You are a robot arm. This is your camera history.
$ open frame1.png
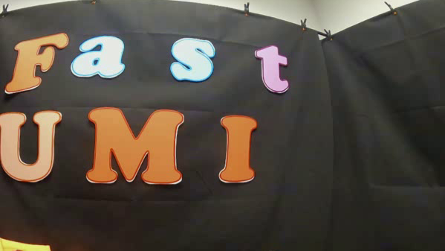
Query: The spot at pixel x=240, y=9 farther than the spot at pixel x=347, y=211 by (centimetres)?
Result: approximately 24.1 cm
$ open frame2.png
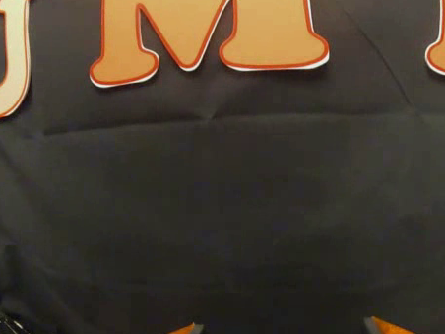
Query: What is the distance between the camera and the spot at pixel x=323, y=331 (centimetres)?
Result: approximately 59.3 cm
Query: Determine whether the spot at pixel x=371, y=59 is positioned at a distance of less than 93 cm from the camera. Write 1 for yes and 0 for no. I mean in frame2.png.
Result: 1
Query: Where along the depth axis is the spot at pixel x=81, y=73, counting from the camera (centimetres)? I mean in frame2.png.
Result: approximately 50.5 cm
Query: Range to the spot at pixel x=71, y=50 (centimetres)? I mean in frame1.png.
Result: approximately 94.8 cm
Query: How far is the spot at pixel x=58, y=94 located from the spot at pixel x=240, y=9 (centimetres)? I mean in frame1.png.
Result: approximately 116.5 cm
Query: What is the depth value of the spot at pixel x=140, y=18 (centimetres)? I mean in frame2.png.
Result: approximately 45.4 cm
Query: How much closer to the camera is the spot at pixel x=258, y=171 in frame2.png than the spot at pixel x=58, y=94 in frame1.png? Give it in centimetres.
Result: 37.9 cm
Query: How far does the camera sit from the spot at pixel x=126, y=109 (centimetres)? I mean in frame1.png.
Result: approximately 96.9 cm
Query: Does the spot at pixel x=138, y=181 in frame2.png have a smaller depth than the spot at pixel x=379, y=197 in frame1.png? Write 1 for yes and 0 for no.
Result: 1
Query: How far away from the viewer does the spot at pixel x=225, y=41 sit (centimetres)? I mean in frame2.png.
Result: approximately 44.3 cm
